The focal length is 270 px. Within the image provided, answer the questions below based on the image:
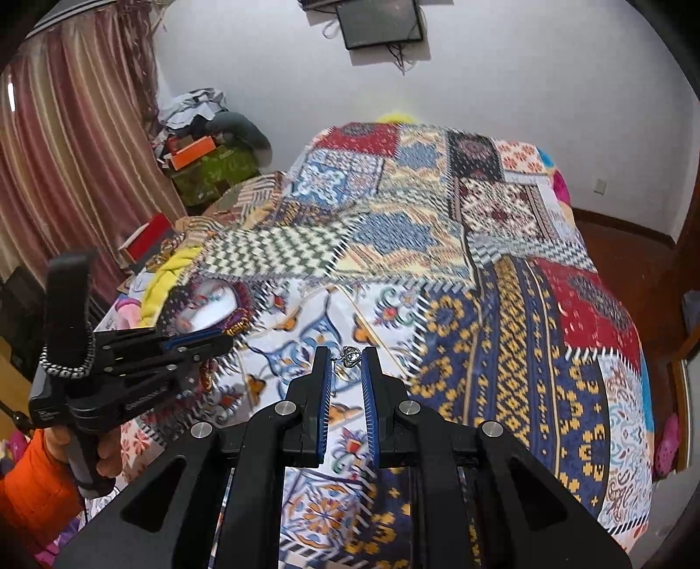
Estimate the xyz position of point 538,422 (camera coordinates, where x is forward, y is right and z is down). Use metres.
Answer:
(0.128, 0.131, 0.088)

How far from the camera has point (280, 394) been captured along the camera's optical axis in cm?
24.5

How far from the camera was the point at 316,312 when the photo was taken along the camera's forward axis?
295 millimetres

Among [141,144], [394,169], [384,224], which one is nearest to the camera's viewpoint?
[384,224]

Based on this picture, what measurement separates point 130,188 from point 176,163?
45.1cm

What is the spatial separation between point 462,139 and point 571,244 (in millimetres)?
427

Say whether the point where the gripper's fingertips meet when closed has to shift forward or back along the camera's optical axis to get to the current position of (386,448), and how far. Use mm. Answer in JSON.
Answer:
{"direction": "back", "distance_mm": 64}

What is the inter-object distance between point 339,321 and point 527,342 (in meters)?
0.187

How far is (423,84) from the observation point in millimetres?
1033

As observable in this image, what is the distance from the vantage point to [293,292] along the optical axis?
319mm

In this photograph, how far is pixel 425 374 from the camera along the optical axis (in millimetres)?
219

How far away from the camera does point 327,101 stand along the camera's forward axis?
4.179 feet

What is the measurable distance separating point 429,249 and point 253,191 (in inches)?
38.11

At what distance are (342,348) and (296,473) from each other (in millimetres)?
133

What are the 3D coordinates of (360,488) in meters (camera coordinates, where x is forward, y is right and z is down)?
(0.159, 0.014, 0.145)

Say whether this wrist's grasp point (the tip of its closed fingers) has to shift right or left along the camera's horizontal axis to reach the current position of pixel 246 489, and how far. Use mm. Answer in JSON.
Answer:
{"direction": "left", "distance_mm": 22}

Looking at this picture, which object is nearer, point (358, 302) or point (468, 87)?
point (358, 302)

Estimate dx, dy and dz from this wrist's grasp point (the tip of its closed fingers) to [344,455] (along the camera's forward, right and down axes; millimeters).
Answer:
(68, 1, 103)

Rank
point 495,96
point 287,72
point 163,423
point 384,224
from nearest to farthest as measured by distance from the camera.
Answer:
point 163,423 < point 384,224 < point 495,96 < point 287,72

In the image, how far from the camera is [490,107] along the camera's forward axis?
0.980 m

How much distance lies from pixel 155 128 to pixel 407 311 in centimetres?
228.1

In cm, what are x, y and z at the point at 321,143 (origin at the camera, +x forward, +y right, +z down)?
(70.2, -5.6, -42.2)

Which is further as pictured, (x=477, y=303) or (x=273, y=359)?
(x=273, y=359)

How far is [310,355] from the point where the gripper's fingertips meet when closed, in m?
0.159

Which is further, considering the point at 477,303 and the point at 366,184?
the point at 366,184

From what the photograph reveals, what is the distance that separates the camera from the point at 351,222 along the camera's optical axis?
41.3 cm

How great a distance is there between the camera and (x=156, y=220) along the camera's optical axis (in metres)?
1.055
